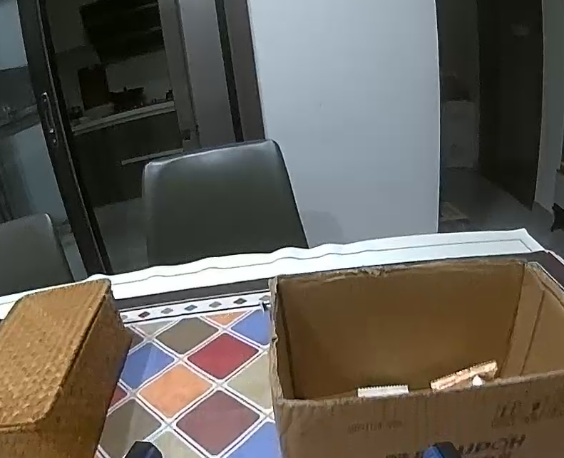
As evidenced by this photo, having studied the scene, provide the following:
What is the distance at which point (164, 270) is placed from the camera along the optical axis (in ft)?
2.454

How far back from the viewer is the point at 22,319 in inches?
18.94

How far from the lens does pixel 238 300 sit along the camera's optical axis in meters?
0.626

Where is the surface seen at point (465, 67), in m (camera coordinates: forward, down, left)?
(3.343, -1.454, -1.503)

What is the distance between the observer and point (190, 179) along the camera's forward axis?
1.115m

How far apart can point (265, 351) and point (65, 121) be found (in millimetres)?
1392

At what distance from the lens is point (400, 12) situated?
4.199 ft

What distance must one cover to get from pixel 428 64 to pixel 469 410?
1363 mm

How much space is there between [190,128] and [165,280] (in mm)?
1070

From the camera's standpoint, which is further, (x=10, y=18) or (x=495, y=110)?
(x=495, y=110)

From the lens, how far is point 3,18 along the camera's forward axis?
1290 mm

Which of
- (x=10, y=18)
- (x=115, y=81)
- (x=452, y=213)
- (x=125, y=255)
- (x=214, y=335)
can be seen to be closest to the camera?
(x=214, y=335)

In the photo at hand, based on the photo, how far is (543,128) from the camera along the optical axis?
7.884 ft

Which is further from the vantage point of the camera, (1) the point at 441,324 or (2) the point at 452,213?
(2) the point at 452,213

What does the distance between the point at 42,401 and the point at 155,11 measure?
137.50 inches

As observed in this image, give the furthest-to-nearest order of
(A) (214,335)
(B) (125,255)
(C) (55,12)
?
(C) (55,12) > (B) (125,255) > (A) (214,335)

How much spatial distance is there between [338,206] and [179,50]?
83.9 cm

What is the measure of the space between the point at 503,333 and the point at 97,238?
5.331 feet

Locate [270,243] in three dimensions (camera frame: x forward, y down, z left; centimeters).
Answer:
(112.8, 3.8, 2.9)

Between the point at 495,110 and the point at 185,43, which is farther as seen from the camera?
the point at 495,110

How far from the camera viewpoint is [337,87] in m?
1.381

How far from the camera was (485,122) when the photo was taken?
329.0 centimetres

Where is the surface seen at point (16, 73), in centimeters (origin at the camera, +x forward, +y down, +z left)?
(139.5, -66.2, 99.3)
